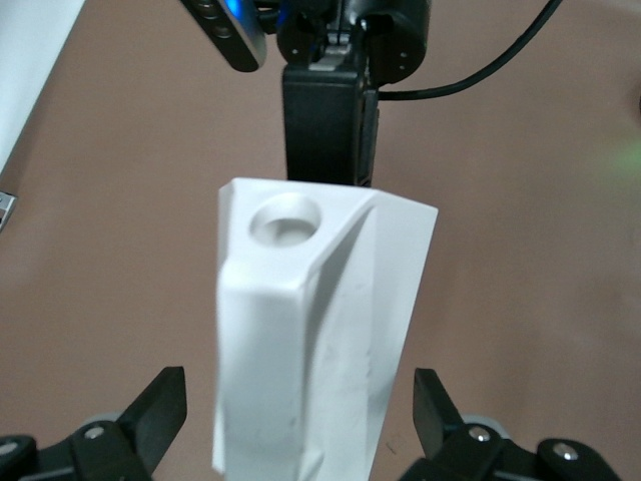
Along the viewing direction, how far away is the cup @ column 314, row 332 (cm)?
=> Close to 12.1 cm.
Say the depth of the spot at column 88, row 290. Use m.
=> The camera is 0.565 m from the spot at column 88, row 290.
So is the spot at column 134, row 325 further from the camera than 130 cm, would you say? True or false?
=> False
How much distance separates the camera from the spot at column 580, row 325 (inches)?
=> It's 23.1 in away.
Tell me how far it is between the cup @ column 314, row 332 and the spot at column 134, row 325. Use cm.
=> roughly 52.6 cm
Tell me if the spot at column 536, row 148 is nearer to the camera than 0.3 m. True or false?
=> False
